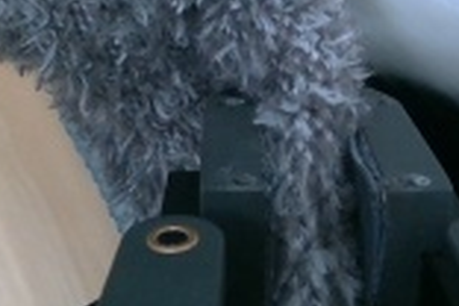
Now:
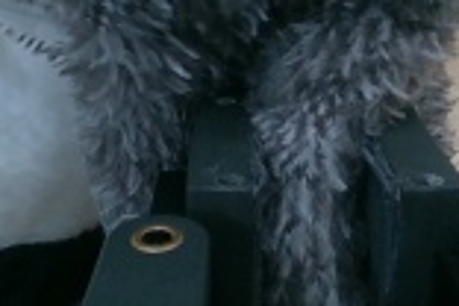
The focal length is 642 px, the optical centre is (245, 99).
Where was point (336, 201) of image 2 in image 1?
moved
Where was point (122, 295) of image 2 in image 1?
on the gripper
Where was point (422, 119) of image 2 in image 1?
on the gripper
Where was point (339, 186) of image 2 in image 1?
moved
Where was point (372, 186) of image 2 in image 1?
on the gripper
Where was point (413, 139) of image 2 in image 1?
on the gripper
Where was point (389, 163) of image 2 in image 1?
on the gripper
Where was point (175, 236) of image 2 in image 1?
on the gripper
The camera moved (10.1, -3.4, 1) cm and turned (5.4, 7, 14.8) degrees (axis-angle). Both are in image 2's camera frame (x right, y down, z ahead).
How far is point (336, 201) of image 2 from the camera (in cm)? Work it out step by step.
Same point in image 1: it moved, so can't triangulate
Estimated depth ≈ 8.2 cm
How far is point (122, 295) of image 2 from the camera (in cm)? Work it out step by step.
Same point in image 1: it moves with the camera, so can't triangulate
Estimated depth ≈ 6.1 cm
